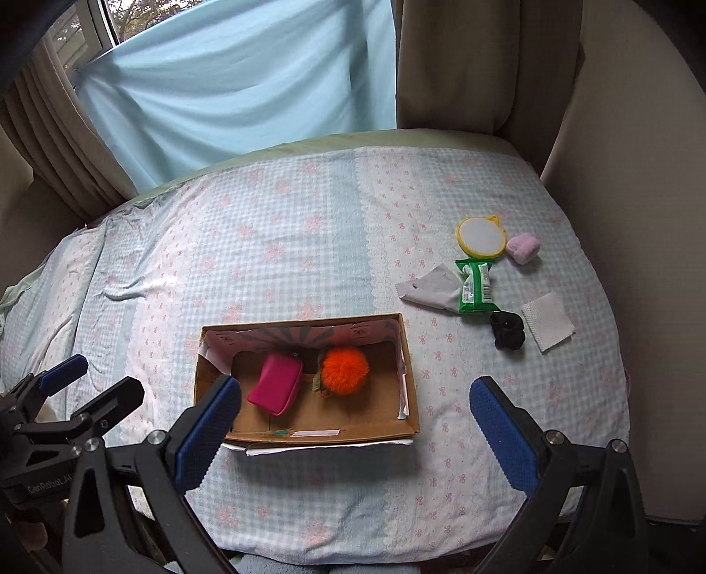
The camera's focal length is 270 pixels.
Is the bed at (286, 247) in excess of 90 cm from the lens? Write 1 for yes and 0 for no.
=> 0
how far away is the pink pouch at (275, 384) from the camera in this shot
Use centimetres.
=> 39.6
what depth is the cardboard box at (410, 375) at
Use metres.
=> 0.338
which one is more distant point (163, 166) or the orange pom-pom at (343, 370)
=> point (163, 166)
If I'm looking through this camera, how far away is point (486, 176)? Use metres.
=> 0.599
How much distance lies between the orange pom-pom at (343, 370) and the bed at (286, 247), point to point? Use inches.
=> 12.2
